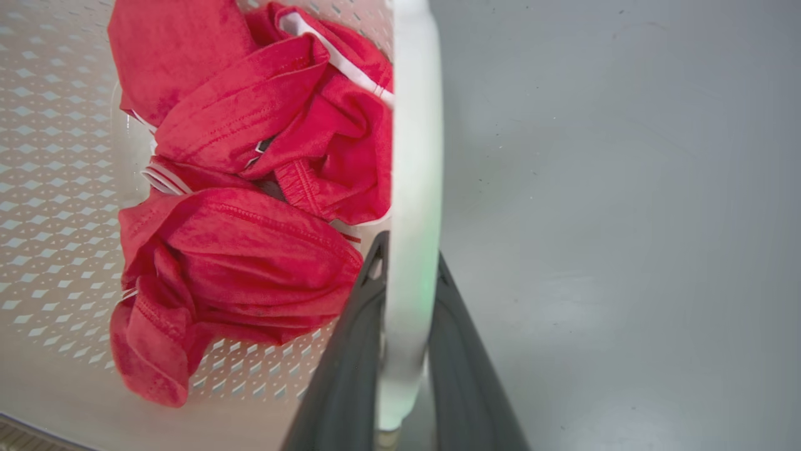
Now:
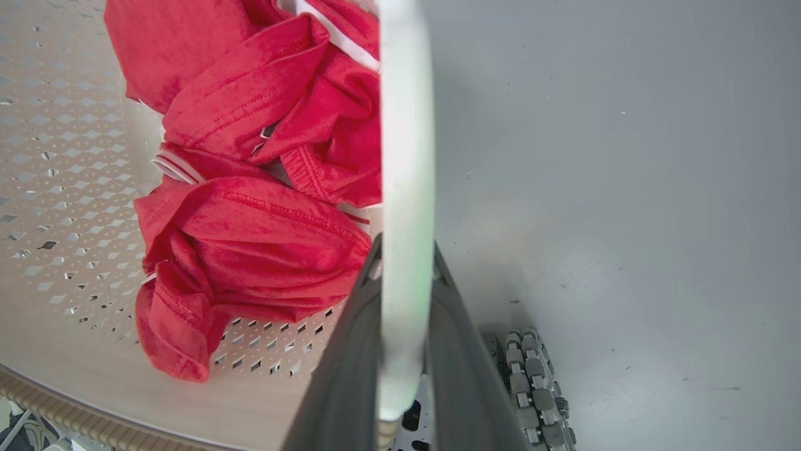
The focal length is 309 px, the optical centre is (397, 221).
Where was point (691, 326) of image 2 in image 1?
out of view
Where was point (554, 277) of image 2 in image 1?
[559, 412]
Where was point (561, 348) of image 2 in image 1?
out of view
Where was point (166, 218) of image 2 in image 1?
moved
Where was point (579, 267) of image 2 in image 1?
[590, 401]
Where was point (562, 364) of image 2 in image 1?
out of view
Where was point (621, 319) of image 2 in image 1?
out of view
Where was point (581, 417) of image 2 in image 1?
out of view
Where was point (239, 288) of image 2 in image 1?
moved
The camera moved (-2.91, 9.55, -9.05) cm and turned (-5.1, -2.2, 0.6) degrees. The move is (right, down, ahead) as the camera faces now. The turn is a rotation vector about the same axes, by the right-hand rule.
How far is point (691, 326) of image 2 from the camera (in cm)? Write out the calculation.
Same point in image 1: out of view, so can't triangulate
Depth ≈ 39.0 cm
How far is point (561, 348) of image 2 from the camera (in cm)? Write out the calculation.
Same point in image 1: out of view, so can't triangulate
Depth ≈ 44.6 cm
